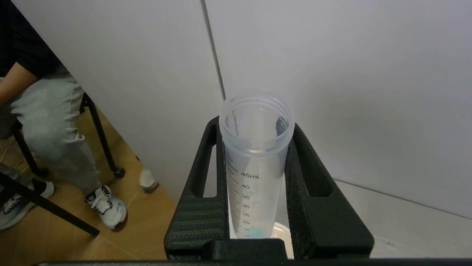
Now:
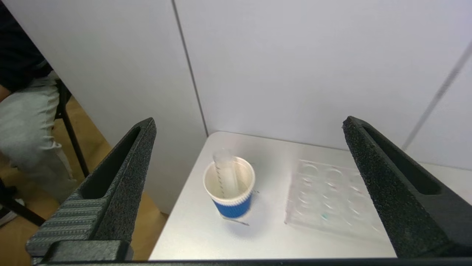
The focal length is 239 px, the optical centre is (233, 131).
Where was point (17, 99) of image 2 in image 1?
[42, 87]
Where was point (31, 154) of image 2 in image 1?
[53, 147]
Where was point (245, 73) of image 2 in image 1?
[298, 95]
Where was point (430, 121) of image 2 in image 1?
out of view
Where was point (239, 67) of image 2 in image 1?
[291, 86]
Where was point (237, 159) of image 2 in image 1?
[280, 223]
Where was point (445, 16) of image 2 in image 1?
out of view
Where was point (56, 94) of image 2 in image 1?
hidden
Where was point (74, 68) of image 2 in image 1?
[85, 66]
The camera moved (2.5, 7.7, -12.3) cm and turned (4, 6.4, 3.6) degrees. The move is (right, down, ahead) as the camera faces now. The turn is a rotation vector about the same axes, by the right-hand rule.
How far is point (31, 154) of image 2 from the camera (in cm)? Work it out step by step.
In image 1: (53, 147)
Lens distortion: small
Corrected for the turn = (53, 147) rotated by (-4, -6.4, -3.6) degrees = (7, 180)
Shift in y = 180 - 154 = 26 px
Pixels from centre = 180 - 131 = 49 px
Depth = (focal length * move down - pixels from centre * move ahead) / shift = (239 * 7.7 - 49 * (-12.3)) / 26 = (1840.3 - (-602.7)) / 26 = 2443 / 26 = 94.0 cm
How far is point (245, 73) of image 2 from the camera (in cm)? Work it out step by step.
In image 1: (298, 95)
Lens distortion: small
Corrected for the turn = (298, 95) rotated by (-4, -6.4, -3.6) degrees = (268, 109)
Shift in y = 109 - 73 = 36 px
Pixels from centre = 109 - 131 = -22 px
Depth = (focal length * move down - pixels from centre * move ahead) / shift = (239 * 7.7 - (-22) * (-12.3)) / 36 = (1840.3 - 270.6) / 36 = 1569.7 / 36 = 43.6 cm
